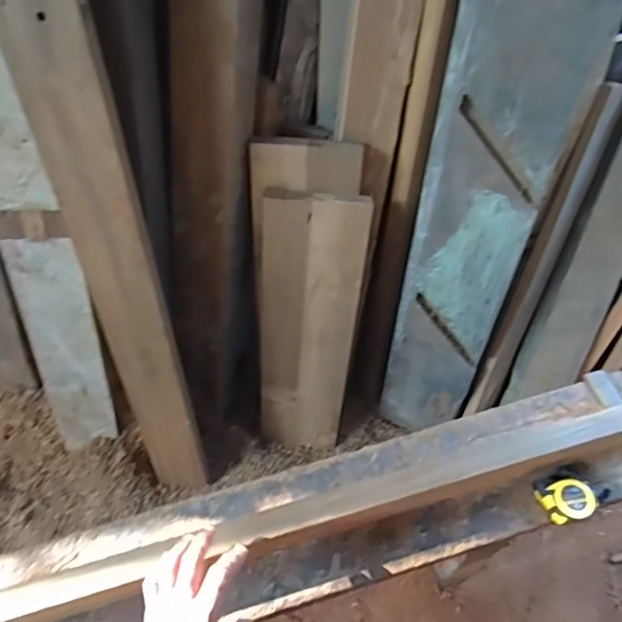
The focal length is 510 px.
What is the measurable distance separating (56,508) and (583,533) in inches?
48.68

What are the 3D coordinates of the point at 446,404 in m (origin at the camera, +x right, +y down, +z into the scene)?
(0.325, 0.226, 1.225)

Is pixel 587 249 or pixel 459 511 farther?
pixel 587 249

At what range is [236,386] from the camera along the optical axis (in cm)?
124.0

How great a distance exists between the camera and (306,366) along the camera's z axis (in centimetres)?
110.2

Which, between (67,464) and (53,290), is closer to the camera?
(53,290)

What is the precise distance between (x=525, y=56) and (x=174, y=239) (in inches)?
25.20

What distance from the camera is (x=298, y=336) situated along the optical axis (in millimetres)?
1056

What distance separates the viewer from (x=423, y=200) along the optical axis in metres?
0.900

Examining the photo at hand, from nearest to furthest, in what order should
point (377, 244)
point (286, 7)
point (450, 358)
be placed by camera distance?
point (286, 7)
point (377, 244)
point (450, 358)

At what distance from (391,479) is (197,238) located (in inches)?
21.22

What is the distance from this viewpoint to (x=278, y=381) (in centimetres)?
114.8

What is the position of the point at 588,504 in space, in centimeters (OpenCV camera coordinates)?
(39.1, 27.2, 71.8)

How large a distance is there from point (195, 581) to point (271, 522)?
0.134 metres

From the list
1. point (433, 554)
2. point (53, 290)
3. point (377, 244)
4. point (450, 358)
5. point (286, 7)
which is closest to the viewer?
point (433, 554)

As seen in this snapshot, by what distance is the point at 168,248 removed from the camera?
37.48 inches

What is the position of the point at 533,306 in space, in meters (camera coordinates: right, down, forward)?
(0.475, -0.010, 1.090)

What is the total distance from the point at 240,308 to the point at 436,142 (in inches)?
19.58

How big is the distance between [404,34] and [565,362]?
0.784 meters

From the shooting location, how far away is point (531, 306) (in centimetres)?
108.8

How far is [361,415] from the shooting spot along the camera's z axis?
50.94 inches

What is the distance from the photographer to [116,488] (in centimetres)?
115.6

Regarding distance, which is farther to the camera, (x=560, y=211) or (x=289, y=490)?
(x=560, y=211)
